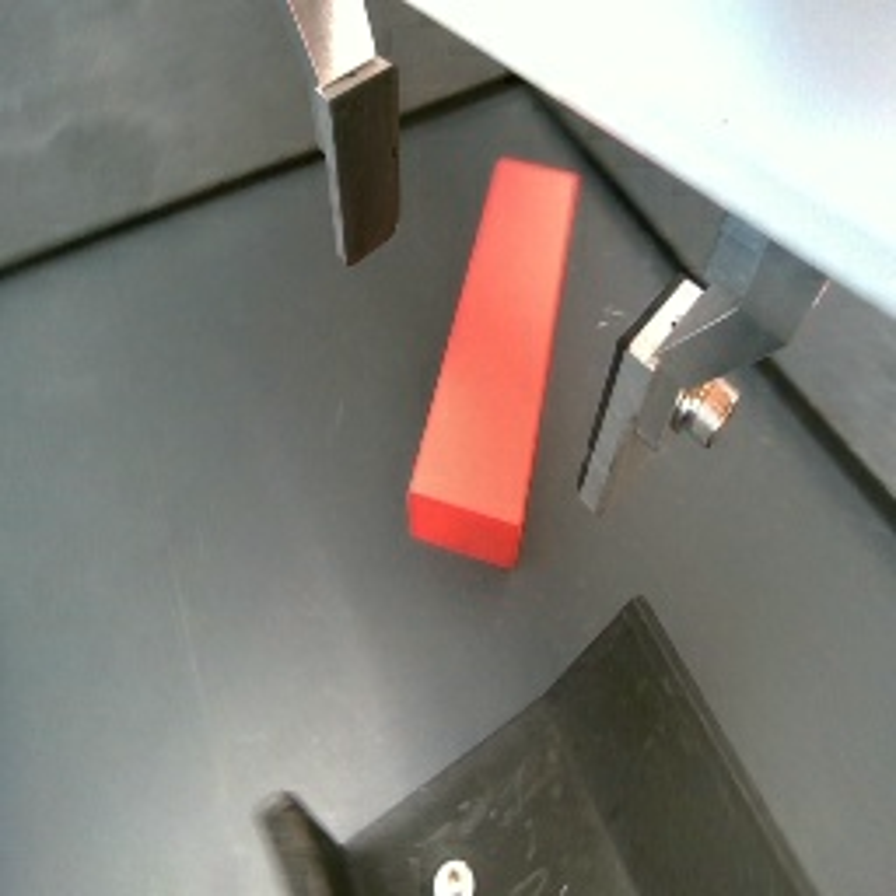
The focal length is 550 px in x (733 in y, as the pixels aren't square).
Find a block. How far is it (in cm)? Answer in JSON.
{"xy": [467, 491], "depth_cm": 18.8}
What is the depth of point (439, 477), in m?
0.191
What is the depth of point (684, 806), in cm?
14.6
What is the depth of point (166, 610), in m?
0.196
